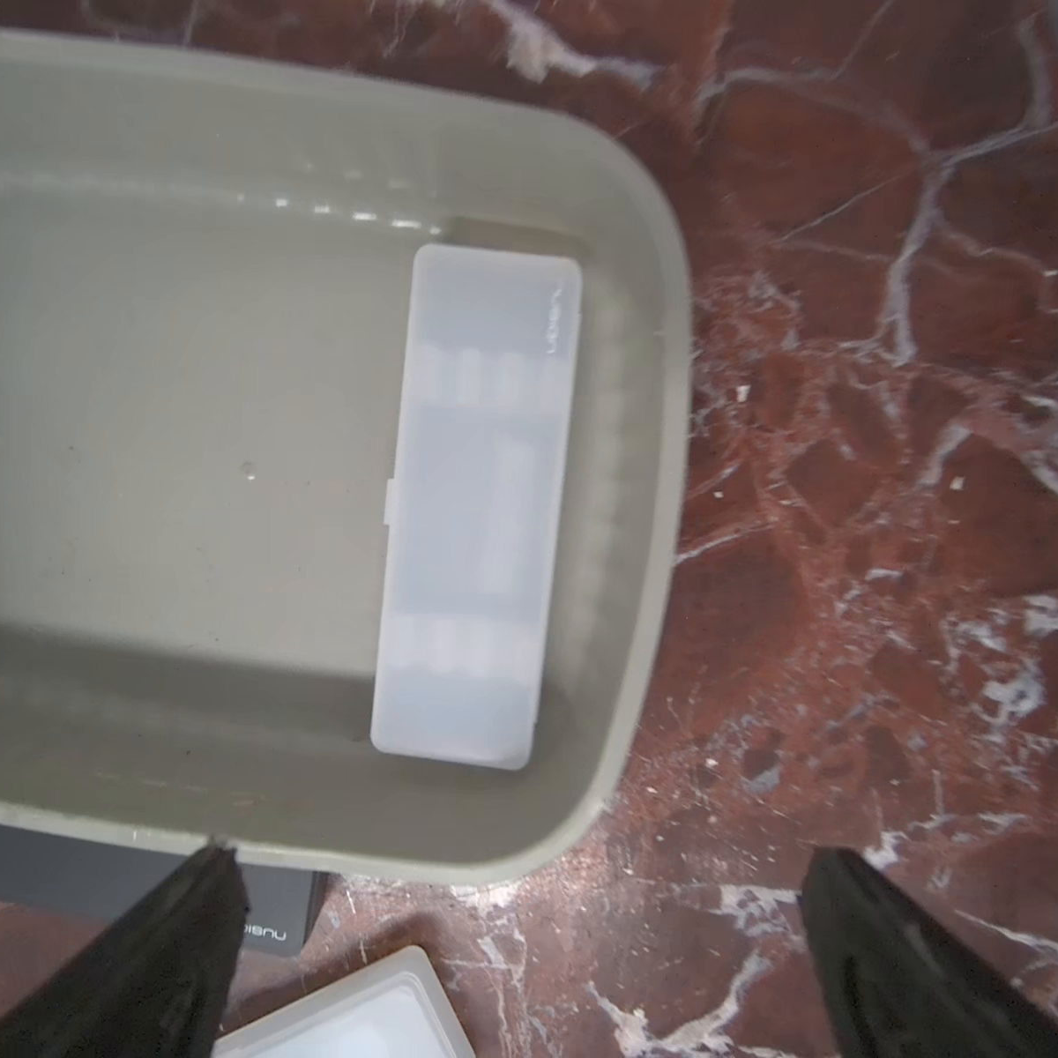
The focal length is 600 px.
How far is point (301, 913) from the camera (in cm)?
26.0
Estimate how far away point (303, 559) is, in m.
0.274
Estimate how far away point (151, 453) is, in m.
0.271
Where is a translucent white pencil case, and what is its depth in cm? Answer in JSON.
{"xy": [476, 514], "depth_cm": 24.5}
